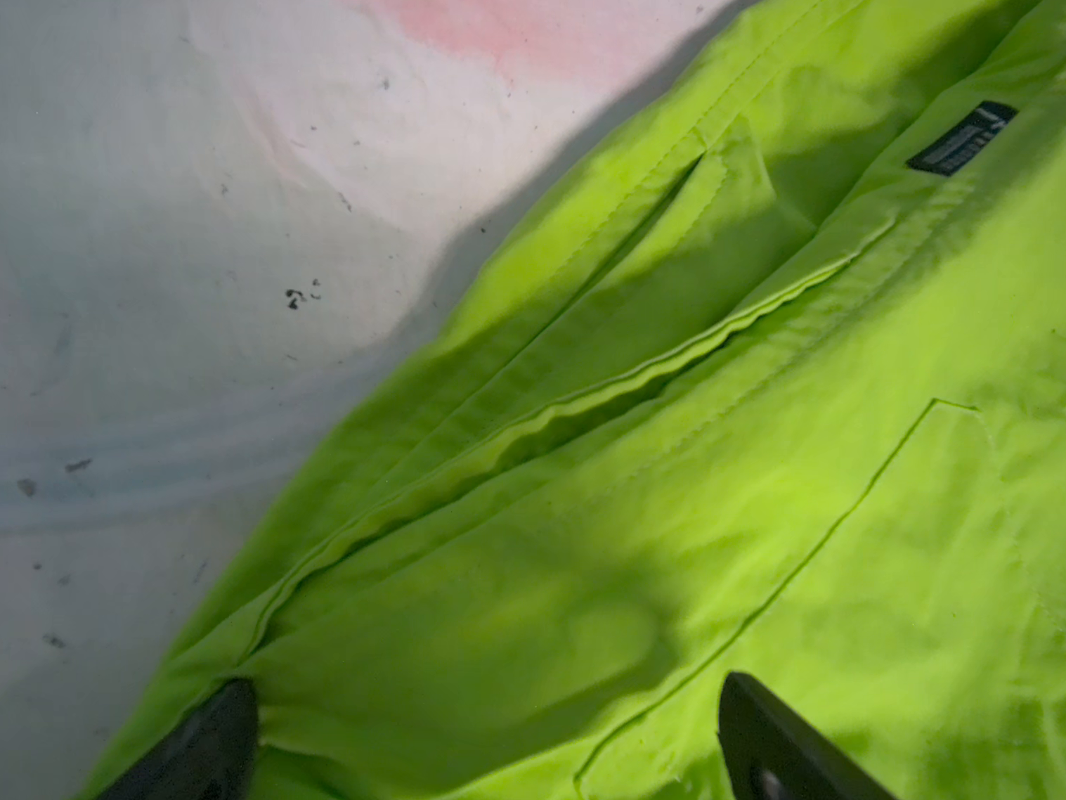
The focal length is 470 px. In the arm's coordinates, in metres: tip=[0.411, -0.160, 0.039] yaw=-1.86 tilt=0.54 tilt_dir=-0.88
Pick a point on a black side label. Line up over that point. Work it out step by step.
Black side label: at (988, 119)
Going straight down, the gripper lands at: (449, 637)
Error right in the image ~ 0.156 m
Error up in the image ~ 0.133 m
Image right, in the arm's axes = (cos(yaw), sin(yaw)) = (cos(-1.86), sin(-1.86)) = (-0.285, -0.958)
Image up, in the arm's axes = (-sin(yaw), cos(yaw)) = (0.958, -0.285)
Move = error right * image right + error up * image up = 0.156 * (-0.285, -0.958) + 0.133 * (0.958, -0.285) = (0.083, -0.187) m
New position = tip + move = (0.411, -0.160) + (0.083, -0.187) = (0.494, -0.347) m
Length of the move = sqrt(0.083**2 + (-0.187)**2) = 0.205 m
Lined up before moving (within 0.02 m)? 0.205 >= 0.02, so no
